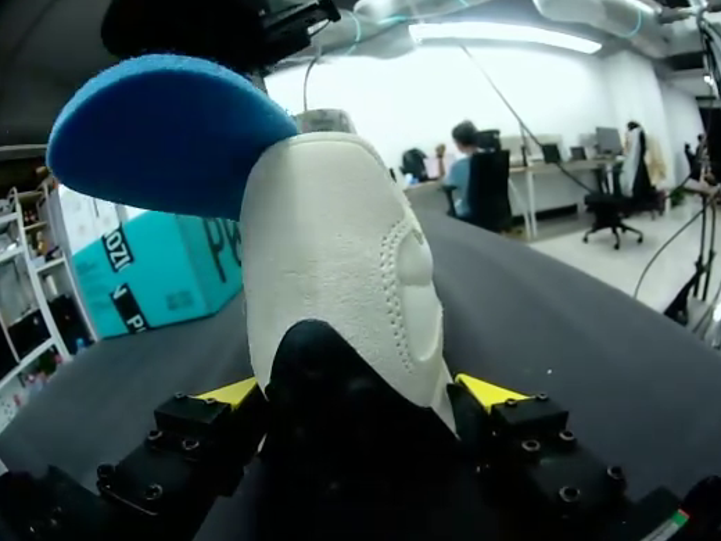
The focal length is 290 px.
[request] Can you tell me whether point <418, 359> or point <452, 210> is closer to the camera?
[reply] point <418, 359>
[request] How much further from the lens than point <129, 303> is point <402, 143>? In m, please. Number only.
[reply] 2.716
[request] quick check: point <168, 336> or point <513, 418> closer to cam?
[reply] point <513, 418>
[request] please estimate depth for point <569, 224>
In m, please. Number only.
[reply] 2.919
